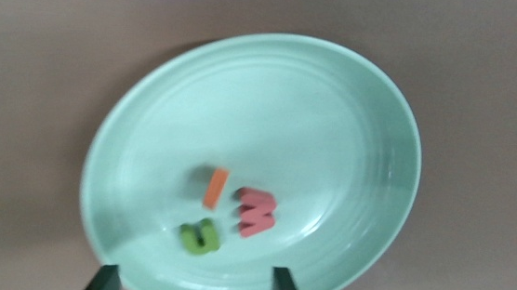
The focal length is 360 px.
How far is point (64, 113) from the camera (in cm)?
19.8
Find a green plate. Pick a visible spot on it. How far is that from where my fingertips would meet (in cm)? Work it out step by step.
Where the fingertips would meet: pixel (198, 283), depth: about 16.4 cm
Green plate: pixel (368, 123), depth: about 21.3 cm
Ahead = object depth - fingertip depth = 21.3 - 16.4 = 4.9 cm
Right of the fingertips: about 9.8 cm
Down from the fingertips: about -7.7 cm
Straight-line distance = sqrt(ahead^2 + right^2 + down^2) = sqrt(4.9^2 + 9.8^2 + (-7.7)^2) = 13.4 cm
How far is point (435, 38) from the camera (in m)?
0.206
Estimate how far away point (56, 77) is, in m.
0.188
